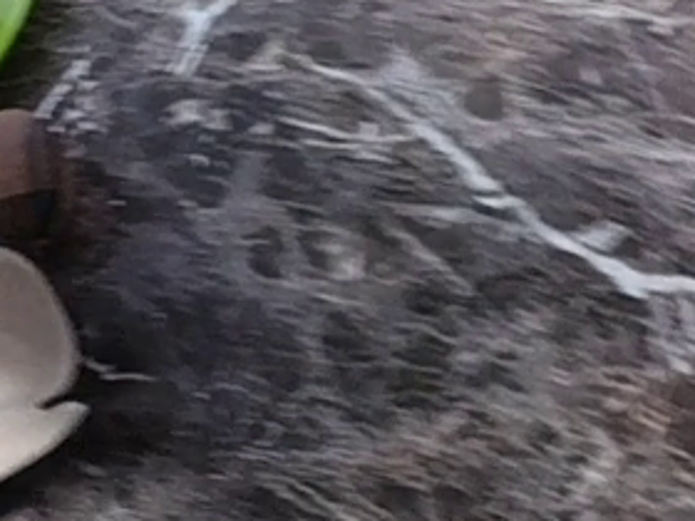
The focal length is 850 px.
How far off is pixel (16, 28) from whoever took this picture, in meters? Just the number.
0.340

Find the difference in distance from the camera, pixel (21, 28) versus pixel (214, 348). (in meters) Just the number.
0.099

Give the depth of pixel (688, 135) relative to the camera. (in meters) Just the number.
0.233

Tell me the distance between pixel (688, 135) and pixel (28, 410). (in meters) Just the number.
0.229

What's the z-distance of pixel (28, 410) from the camera, in meters? Just the number.
0.274

What's the camera depth reading for pixel (309, 132), in meters? Just the number.
0.282

